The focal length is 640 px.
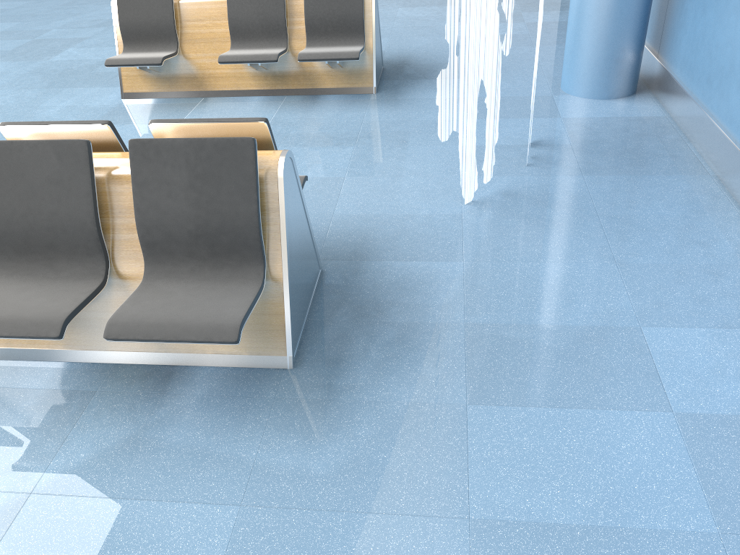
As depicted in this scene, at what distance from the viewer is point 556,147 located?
429cm

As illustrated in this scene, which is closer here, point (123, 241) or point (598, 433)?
point (598, 433)

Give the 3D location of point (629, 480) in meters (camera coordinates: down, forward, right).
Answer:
(0.66, 2.09, 0.85)

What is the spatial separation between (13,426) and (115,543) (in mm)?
766

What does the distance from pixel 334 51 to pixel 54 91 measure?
112 inches

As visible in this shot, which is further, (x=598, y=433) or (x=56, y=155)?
(x=56, y=155)

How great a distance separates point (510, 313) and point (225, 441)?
1.33 m

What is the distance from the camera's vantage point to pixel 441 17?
756cm

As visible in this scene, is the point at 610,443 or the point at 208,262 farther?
the point at 208,262

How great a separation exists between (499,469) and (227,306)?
111 centimetres

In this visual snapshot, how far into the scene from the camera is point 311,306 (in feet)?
9.70

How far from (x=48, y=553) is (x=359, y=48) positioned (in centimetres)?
429

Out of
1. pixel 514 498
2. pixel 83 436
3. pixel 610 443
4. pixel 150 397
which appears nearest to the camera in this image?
pixel 514 498

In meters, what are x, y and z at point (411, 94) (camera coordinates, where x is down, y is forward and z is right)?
(-1.53, 5.36, 0.35)

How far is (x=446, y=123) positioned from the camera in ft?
10.9

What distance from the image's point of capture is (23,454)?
7.64 ft

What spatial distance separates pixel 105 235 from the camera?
2581 millimetres

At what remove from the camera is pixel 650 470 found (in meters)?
2.12

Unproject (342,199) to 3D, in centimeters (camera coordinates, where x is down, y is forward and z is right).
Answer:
(-47, 385, -17)

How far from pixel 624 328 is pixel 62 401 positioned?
2.32 m

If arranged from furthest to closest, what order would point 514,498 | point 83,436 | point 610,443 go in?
point 83,436 → point 610,443 → point 514,498

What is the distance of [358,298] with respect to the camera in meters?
3.00

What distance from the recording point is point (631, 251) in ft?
10.5
